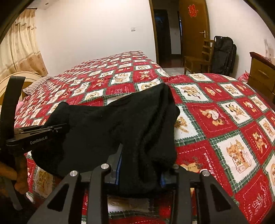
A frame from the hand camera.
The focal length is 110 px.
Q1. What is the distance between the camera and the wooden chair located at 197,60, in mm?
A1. The wooden chair located at 197,60 sits about 1388 millimetres away.

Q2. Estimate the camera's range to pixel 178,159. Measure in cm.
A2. 12.1 centimetres from the camera.

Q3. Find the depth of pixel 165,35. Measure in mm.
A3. About 2913 millimetres from the camera.

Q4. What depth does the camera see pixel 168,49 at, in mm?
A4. 3302 millimetres, roughly.

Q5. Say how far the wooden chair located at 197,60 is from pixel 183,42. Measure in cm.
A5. About 115.9 centimetres, straight-line.

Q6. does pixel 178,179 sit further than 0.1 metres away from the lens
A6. no

